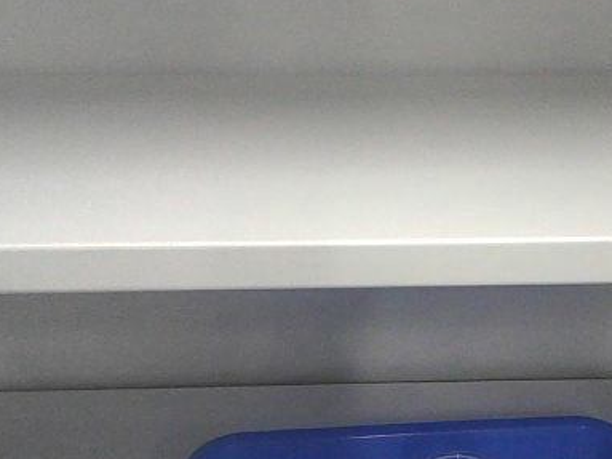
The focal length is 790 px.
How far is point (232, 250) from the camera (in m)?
0.29
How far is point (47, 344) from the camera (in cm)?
71.2
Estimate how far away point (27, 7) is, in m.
0.59
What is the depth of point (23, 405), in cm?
69.4
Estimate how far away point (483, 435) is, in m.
0.61
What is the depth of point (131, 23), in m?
0.60
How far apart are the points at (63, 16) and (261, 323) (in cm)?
28.9
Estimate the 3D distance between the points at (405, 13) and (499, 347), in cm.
30.4
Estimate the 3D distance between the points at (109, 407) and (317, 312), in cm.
20.0
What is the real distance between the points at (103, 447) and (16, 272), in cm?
38.9
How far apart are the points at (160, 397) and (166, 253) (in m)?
0.46
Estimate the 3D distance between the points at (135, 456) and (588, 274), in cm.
46.2
